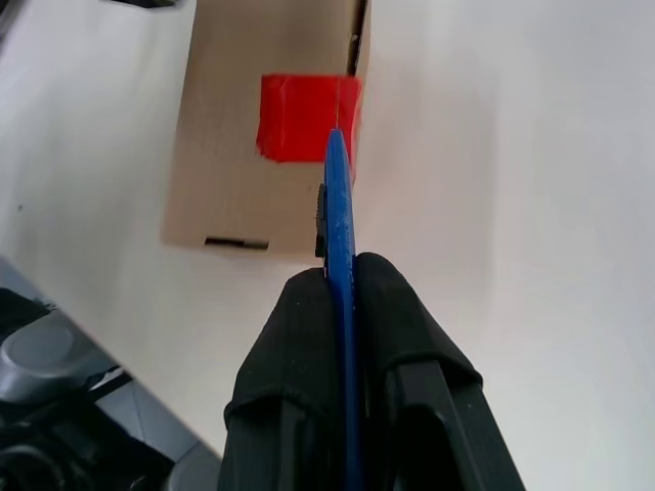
* **pixel [376, 260] depth estimate (cm):** 8
* **pixel [329, 36] depth estimate (cm):** 19
* **pixel [24, 361] depth estimate (cm):** 43
* **pixel [289, 152] depth estimate (cm):** 19
* **pixel [194, 159] depth estimate (cm):** 20
